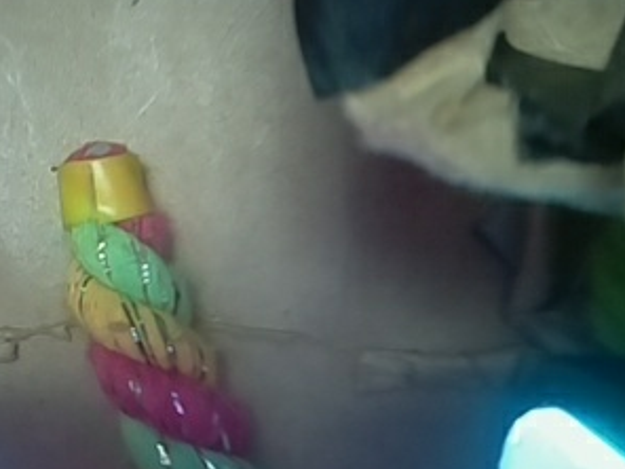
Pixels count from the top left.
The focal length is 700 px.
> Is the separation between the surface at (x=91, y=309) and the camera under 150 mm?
yes
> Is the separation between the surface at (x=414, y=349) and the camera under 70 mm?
no
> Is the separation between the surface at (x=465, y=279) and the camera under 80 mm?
no
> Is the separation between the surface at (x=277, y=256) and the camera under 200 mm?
yes
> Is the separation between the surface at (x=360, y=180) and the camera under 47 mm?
no
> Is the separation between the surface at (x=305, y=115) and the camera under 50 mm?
no
